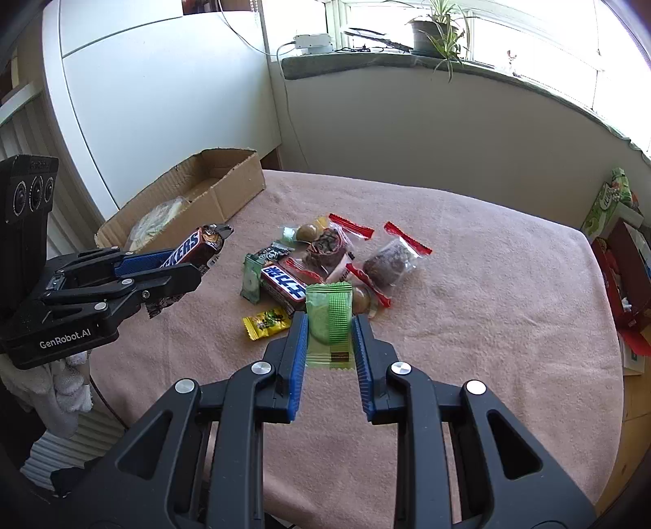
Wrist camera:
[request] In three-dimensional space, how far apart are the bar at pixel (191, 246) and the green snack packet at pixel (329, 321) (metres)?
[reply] 0.100 metres.
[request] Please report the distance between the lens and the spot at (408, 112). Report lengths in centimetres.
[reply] 60.3 centimetres.
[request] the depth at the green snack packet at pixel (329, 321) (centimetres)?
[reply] 12.0 centimetres.
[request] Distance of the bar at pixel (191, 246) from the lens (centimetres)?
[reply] 14.5 centimetres.
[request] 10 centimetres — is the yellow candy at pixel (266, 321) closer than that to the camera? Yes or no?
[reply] No.
